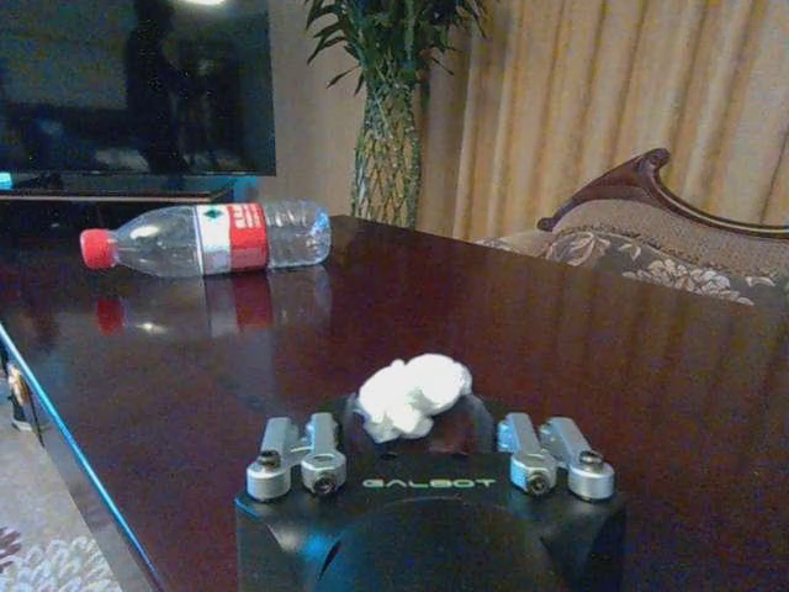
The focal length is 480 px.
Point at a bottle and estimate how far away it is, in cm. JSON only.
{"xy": [179, 241], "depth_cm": 40.7}
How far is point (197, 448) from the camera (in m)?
0.216
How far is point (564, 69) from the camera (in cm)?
209.9
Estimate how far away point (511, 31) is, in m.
2.206
